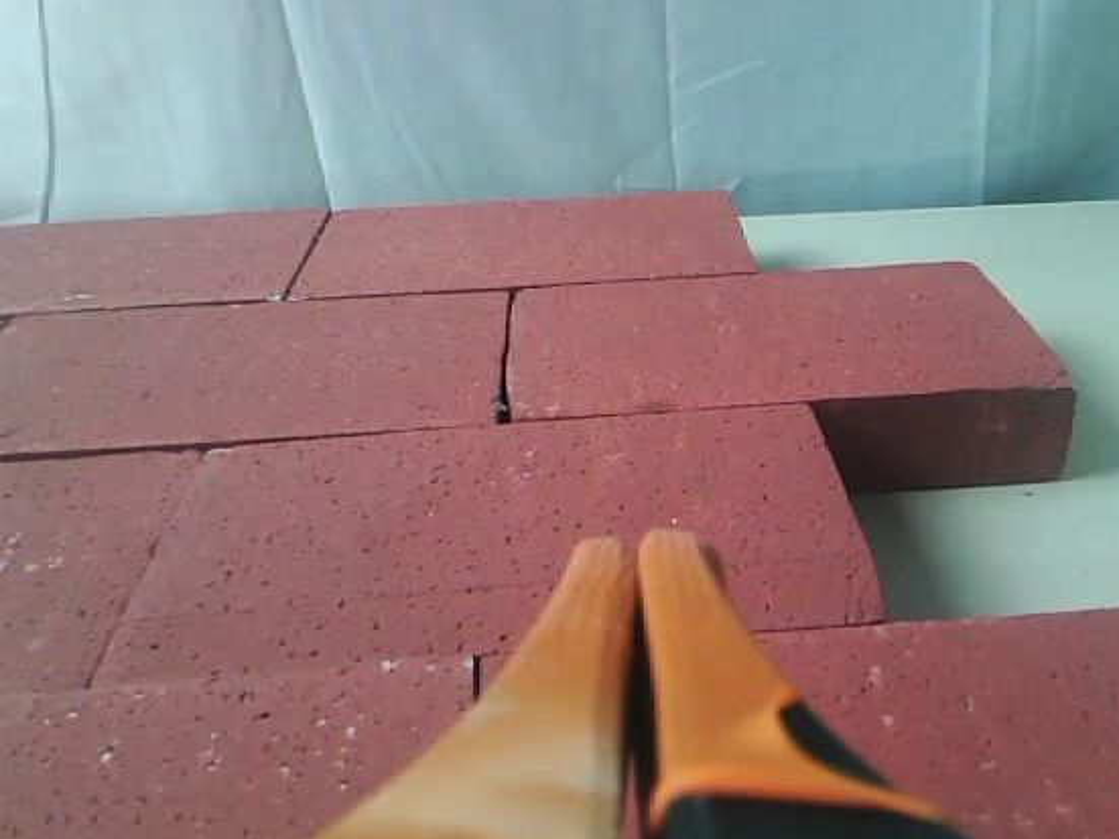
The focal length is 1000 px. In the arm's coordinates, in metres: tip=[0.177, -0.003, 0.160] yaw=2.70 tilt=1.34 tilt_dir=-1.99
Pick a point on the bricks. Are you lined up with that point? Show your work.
Bricks: pixel (510, 508)
Where the gripper would land if lowered vertically: below the image
Gap right in the image ~ -0.053 m
Gap up in the image ~ 0.177 m
Image right, in the arm's axes = (cos(yaw), sin(yaw)) = (cos(2.70), sin(2.70)) = (-0.904, 0.427)
Image up, in the arm's axes = (-sin(yaw), cos(yaw)) = (-0.427, -0.904)
Move = gap right * image right + gap up * image up = -0.053 * (-0.904, 0.427) + 0.177 * (-0.427, -0.904) = (-0.028, -0.183) m
Target = tip + move = (0.177, -0.003) + (-0.028, -0.183) = (0.149, -0.186) m
Distance to move = sqrt((-0.028)**2 + (-0.183)**2) = 0.185 m
Lined up (within 0.02 m)? 0.185 >= 0.02, so no
